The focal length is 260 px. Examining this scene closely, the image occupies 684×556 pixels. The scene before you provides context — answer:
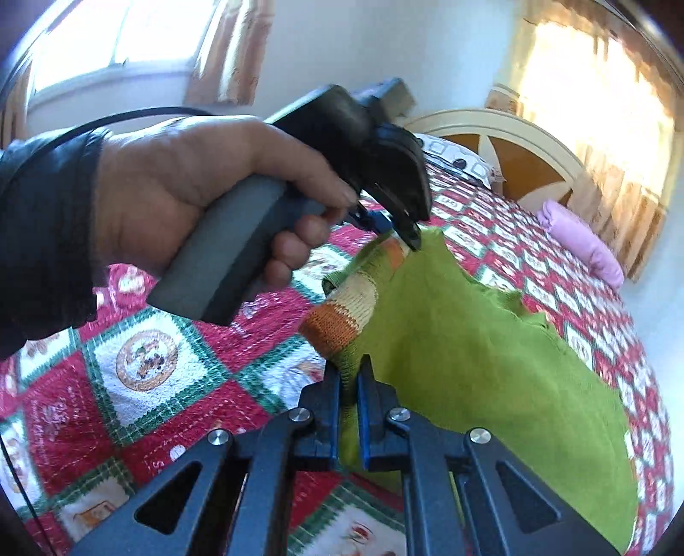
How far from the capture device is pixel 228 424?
12.4cm

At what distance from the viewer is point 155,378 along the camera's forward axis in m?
0.129

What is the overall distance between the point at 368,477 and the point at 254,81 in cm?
158.7

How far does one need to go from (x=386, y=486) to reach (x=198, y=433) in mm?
108

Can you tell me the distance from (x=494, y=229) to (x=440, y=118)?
4.248 ft

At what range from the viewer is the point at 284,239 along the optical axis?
0.408 feet

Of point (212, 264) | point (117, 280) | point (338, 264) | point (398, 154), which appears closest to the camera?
point (212, 264)

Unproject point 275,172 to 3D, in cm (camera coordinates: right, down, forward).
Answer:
(-3.2, -5.8, 11.2)

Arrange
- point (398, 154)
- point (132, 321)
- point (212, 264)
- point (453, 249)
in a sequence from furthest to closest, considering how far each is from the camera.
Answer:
1. point (453, 249)
2. point (132, 321)
3. point (398, 154)
4. point (212, 264)

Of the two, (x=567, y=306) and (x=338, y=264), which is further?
(x=567, y=306)

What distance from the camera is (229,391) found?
141mm

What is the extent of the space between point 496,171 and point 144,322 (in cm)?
158.6

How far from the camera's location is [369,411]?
0.080 m

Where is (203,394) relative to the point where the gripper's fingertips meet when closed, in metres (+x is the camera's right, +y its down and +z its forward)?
(-0.085, 0.023, 0.004)

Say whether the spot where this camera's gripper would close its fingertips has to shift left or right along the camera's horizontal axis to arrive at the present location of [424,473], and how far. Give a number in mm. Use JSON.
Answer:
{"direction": "right", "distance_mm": 18}

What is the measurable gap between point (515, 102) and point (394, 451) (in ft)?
6.223

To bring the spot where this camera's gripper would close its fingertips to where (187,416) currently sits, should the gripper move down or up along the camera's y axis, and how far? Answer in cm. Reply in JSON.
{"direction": "down", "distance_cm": 3.3}

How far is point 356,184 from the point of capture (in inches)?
6.01

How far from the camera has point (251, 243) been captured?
111mm

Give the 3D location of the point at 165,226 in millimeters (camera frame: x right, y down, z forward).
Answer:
(-72, -28, 86)

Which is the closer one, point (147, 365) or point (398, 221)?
point (147, 365)

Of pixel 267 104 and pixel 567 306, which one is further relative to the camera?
pixel 267 104

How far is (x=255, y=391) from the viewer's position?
0.146 metres

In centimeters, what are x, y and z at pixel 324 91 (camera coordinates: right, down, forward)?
(-0.9, -9.5, 9.6)

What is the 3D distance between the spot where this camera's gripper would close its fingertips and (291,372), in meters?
0.053

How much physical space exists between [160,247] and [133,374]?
4.05 inches

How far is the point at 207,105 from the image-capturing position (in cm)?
96.5
